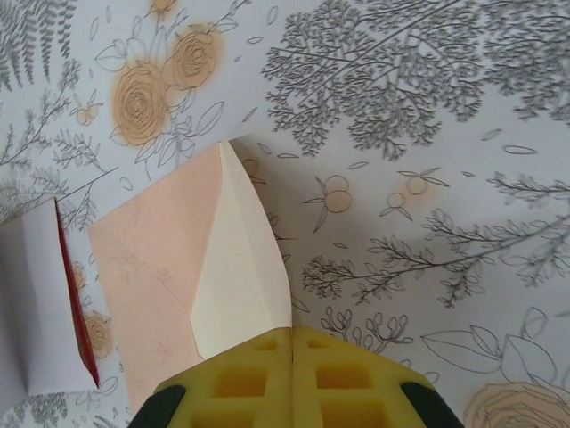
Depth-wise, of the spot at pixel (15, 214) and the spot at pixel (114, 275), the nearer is the spot at pixel (114, 275).
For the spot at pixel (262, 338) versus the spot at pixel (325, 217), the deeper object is the spot at pixel (325, 217).
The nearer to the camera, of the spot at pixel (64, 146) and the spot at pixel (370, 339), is the spot at pixel (370, 339).
